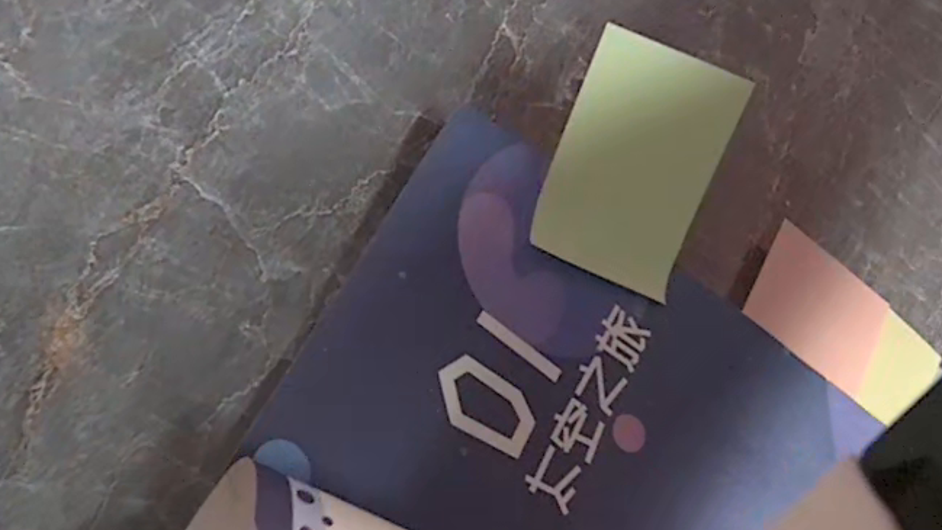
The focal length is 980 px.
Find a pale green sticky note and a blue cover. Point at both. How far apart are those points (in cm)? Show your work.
Pale green sticky note: at (653, 109), depth ≈ 37.4 cm
Blue cover: at (624, 522), depth ≈ 30.6 cm
Offset in the image plane ≈ 13.8 cm
Depth offset = 37.4 - 30.6 = 6.8 cm
Total distance = sqrt(offset in the image plane^2 + depth offset^2) = sqrt(13.8^2 + 6.8^2) = 15.4 cm
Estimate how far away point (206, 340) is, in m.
0.287
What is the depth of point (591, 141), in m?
0.358
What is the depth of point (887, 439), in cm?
12.2
